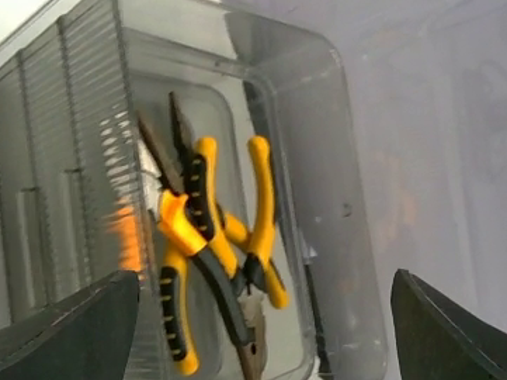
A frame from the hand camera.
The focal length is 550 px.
The top drawer seen at <287, 48>: nearer than 60 centimetres to the end effector's fingertips? Answer yes or no.
yes
how much do we shift the wrist sideways to center the fingers on the pliers seen at <205, 251>
left: 3.9 centimetres
How far in front of the end effector tip, along its axis, is the pliers seen at <205, 251>?
about 9.9 centimetres
